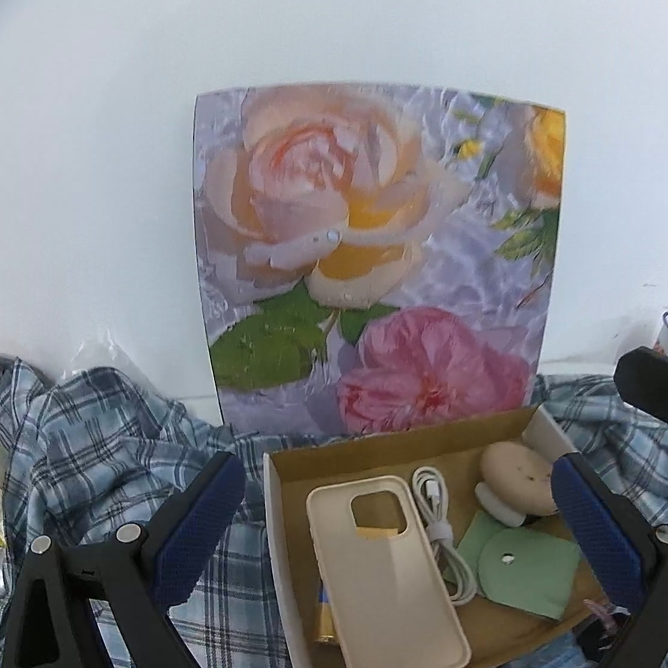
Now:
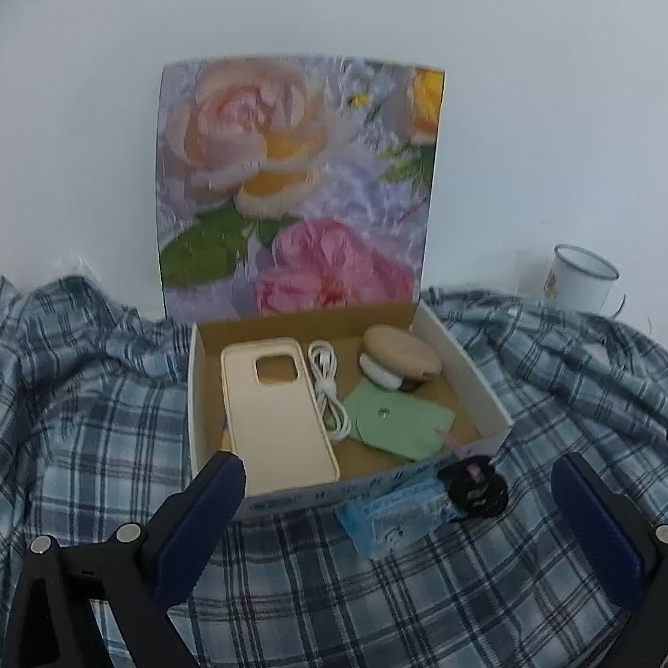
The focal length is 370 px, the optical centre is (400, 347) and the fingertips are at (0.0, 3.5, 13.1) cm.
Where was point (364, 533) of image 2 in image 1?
out of view
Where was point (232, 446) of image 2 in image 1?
[335, 621]
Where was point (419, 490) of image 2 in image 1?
[559, 665]
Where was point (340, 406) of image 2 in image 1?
[460, 559]
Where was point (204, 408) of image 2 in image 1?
[288, 564]
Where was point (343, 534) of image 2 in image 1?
out of view
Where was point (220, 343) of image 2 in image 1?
[301, 476]
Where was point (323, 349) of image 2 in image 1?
[429, 475]
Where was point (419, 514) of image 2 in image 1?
out of view
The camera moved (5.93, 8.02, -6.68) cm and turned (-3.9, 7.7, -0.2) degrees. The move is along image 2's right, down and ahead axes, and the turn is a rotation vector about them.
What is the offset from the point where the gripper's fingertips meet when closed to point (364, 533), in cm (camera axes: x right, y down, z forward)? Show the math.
In image 1: out of view, so can't triangulate
Estimated depth ~ 20.8 cm
Right of the camera ~ -2.2 cm
Down from the camera ~ 11.5 cm
Offset = (right, down, depth) - fingertips = (-2.2, 11.5, 20.8) - (0.0, 3.5, 13.1) = (-2.2, 8.0, 7.7) cm
If I closed now, would that point be between the fingertips? no
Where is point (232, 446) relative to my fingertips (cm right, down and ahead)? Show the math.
In image 1: (335, 621)
Lens distortion: too large to triangulate
Estimated depth ~ 23.7 cm
Right of the camera ~ -11.9 cm
Down from the camera ~ 7.0 cm
Offset = (right, down, depth) - fingertips = (-11.9, 7.0, 23.7) - (0.0, 3.5, 13.1) = (-11.9, 3.5, 10.6) cm
If I closed now, would that point be between the fingertips? no
